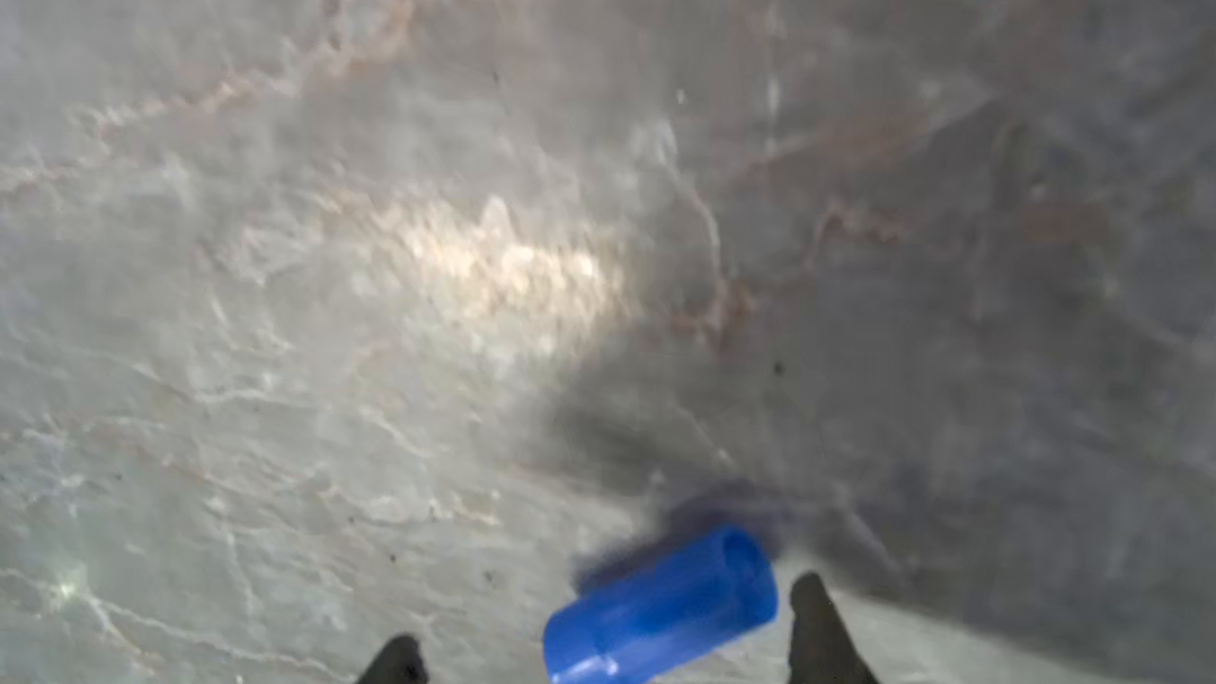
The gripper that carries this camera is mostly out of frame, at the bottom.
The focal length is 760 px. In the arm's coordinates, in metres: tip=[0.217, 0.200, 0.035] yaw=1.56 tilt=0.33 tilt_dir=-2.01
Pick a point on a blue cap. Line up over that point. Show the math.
Blue cap: at (642, 624)
Where the gripper would land: (634, 600)
Gap right in the picture ≈ 0.001 m
Gap up in the picture ≈ -0.003 m
Picture right, in the arm's axes = (cos(yaw), sin(yaw)) = (cos(1.56), sin(1.56)) = (0.011, 1.000)
Picture up, in the arm's axes = (-sin(yaw), cos(yaw)) = (-1.000, 0.011)
Move = gap right × picture right + gap up × picture up = 0.001 × (0.011, 1.000) + (-0.003) × (-1.000, 0.011) = (0.003, 0.001) m
Goal = tip + move = (0.217, 0.200) + (0.003, 0.001) = (0.220, 0.201) m
Length of the move = √(0.003² + 0.001²) = 0.003 m
Lined up already (within 0.02 m)? 0.003 < 0.02, so yes
